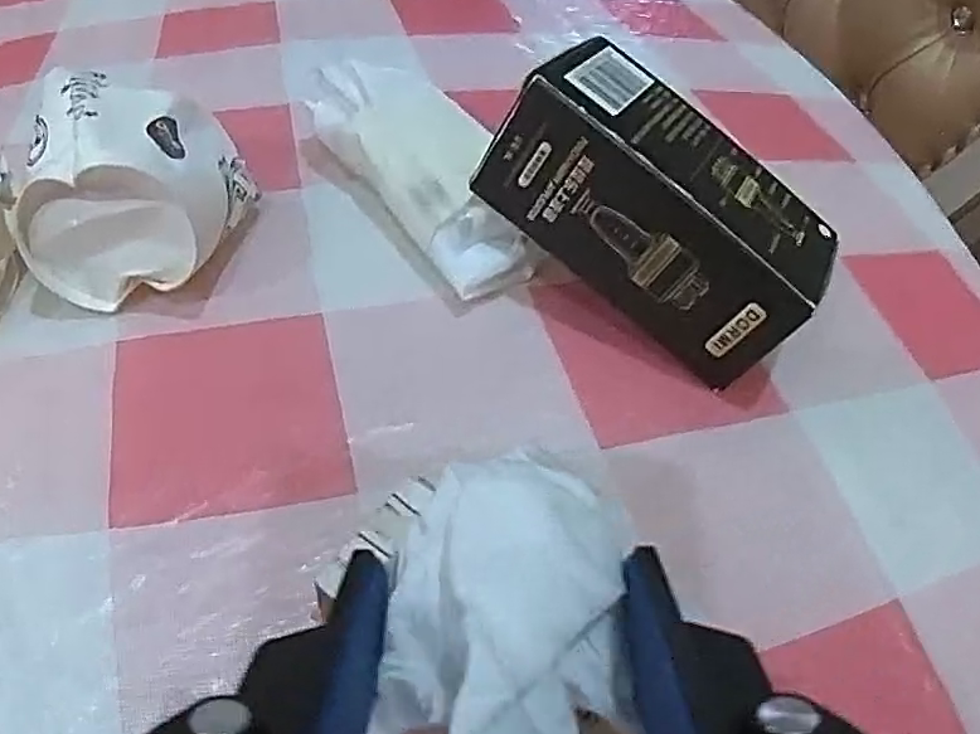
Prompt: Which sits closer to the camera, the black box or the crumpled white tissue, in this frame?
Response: The crumpled white tissue

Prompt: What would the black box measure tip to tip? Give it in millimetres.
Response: 84 millimeters

